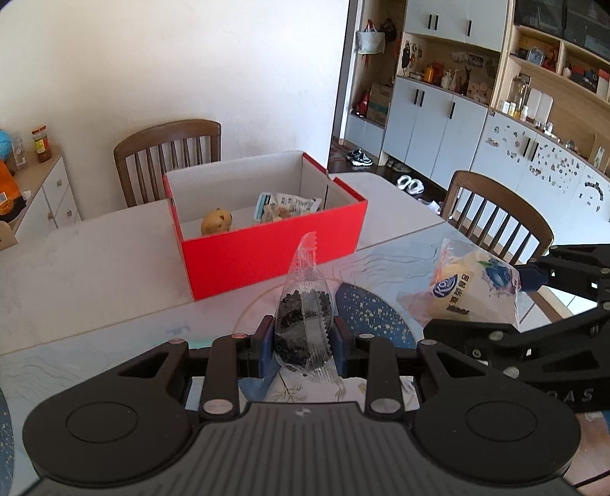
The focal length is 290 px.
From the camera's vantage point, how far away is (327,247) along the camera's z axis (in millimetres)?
441

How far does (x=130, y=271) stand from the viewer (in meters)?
0.404

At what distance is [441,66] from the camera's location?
1.986m

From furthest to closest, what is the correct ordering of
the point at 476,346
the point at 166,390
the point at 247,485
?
the point at 476,346, the point at 166,390, the point at 247,485

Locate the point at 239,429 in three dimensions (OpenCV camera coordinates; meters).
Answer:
(-0.013, 0.037, 0.051)

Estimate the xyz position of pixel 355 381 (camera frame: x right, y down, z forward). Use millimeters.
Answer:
(63, 151, 311)

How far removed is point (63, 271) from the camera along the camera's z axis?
38.0 centimetres

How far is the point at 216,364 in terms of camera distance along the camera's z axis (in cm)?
8.3

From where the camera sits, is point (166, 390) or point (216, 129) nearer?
point (166, 390)

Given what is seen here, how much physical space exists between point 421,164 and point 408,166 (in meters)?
0.294

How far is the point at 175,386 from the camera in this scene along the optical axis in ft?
0.233

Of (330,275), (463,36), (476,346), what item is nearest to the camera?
(476,346)

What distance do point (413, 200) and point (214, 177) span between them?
0.481 metres

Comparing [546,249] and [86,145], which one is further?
[86,145]

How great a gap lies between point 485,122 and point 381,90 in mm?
1160

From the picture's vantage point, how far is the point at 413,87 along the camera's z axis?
2.052 m

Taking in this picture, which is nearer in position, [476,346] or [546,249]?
[476,346]

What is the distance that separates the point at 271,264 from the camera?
0.405 metres

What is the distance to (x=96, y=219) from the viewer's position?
49.8 cm

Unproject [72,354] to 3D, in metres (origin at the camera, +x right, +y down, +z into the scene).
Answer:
(-0.311, 0.136, 0.275)

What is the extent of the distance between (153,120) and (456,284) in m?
1.190

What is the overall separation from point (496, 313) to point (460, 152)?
7.464 feet

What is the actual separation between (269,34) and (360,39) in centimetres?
205.2
